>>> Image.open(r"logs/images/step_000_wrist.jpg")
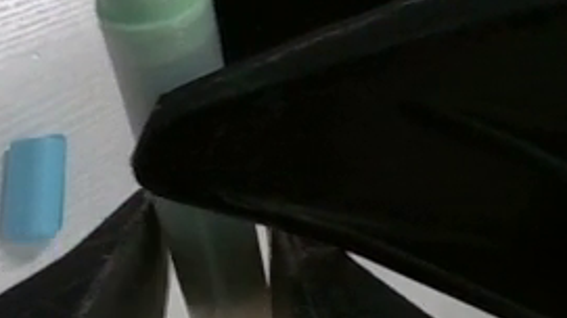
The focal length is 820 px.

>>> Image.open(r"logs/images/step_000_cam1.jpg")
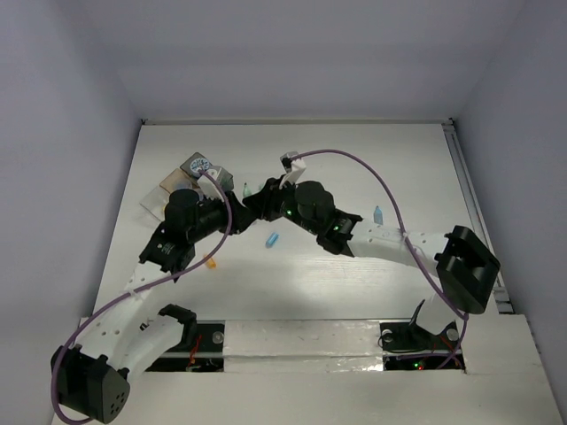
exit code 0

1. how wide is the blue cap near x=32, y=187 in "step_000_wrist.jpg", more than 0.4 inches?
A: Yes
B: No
A
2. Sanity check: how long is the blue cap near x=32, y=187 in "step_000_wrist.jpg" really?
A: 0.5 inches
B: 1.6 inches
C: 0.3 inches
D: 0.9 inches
B
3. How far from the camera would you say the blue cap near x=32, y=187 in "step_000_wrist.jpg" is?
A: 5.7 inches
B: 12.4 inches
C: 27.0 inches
B
